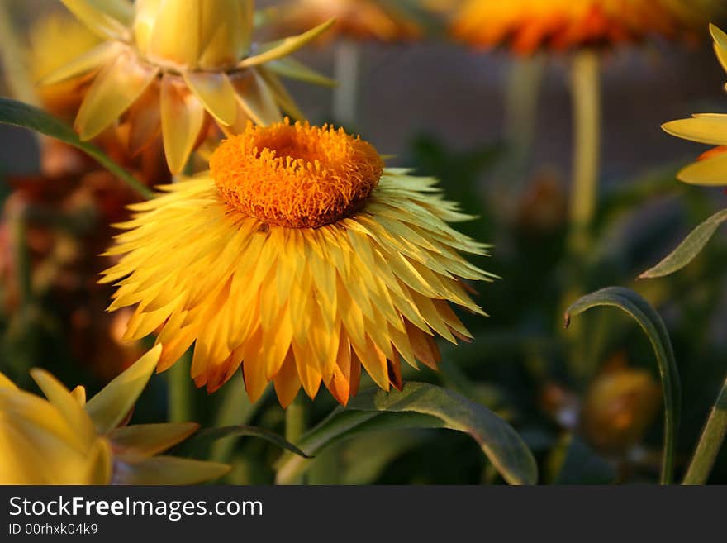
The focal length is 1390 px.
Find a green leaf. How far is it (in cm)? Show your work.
Position in the image: (418, 415)
Endpoints: (314, 427), (520, 437)
Size in pixels = sqrt((520 - 314)^2 + (437 - 427)^2) = 206 px
Actual size ≈ 2.6 cm
Distance = focal length * actual size / size in pixels = 1390 * 2.6 / 206 = 17.5 cm
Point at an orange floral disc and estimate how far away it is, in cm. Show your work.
Position in the image: (296, 173)
Endpoints: (211, 172), (380, 175)
Size in pixels = sqrt((380 - 211)^2 + (175 - 172)^2) = 169 px
Actual size ≈ 2.2 cm
Distance = focal length * actual size / size in pixels = 1390 * 2.2 / 169 = 18.1 cm
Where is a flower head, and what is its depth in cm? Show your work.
Position in the image: (297, 265)
Endpoints: (106, 272), (489, 275)
Size in pixels = sqrt((489 - 106)^2 + (275 - 272)^2) = 383 px
Actual size ≈ 4.9 cm
Distance = focal length * actual size / size in pixels = 1390 * 4.9 / 383 = 17.8 cm
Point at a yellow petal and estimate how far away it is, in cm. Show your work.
Position in the image: (170, 471)
Endpoints: (119, 473), (229, 469)
Size in pixels = sqrt((229 - 119)^2 + (473 - 469)^2) = 110 px
Actual size ≈ 1.3 cm
Distance = focal length * actual size / size in pixels = 1390 * 1.3 / 110 = 16.4 cm
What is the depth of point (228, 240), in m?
0.18
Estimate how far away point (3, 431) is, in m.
0.15
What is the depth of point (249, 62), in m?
0.20
